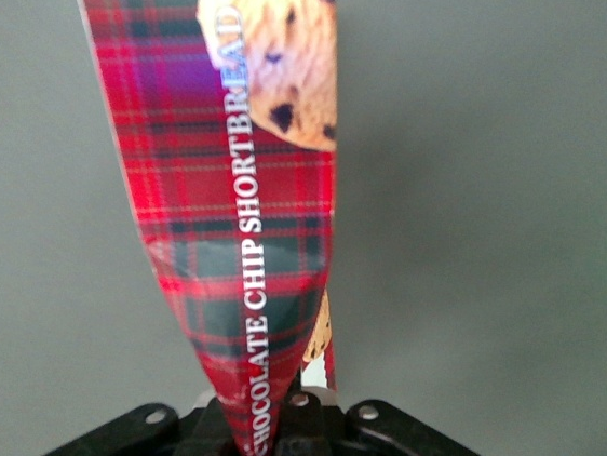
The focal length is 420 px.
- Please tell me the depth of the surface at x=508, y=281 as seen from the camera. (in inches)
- Roughly 10.7 inches.
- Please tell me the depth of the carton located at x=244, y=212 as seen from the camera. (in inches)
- Roughly 3.1 inches.
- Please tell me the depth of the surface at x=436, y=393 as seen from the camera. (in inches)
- Roughly 12.4 inches.
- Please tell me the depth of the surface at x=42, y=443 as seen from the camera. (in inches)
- Roughly 12.5 inches.
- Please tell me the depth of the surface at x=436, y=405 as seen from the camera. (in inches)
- Roughly 12.6 inches.
